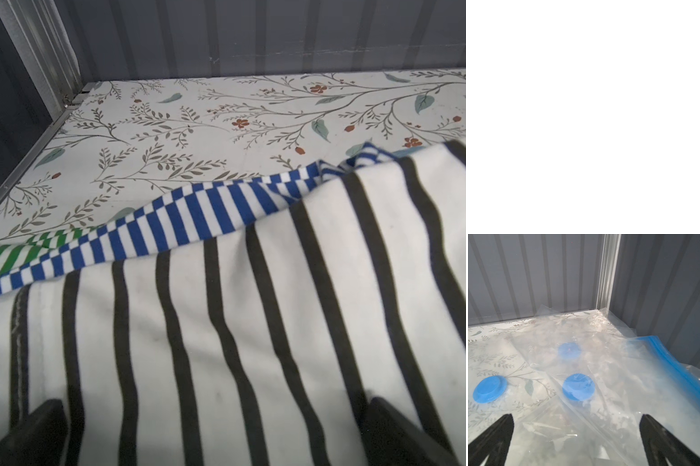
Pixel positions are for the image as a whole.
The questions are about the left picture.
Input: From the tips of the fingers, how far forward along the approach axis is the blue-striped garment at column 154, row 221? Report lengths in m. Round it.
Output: 0.06 m.
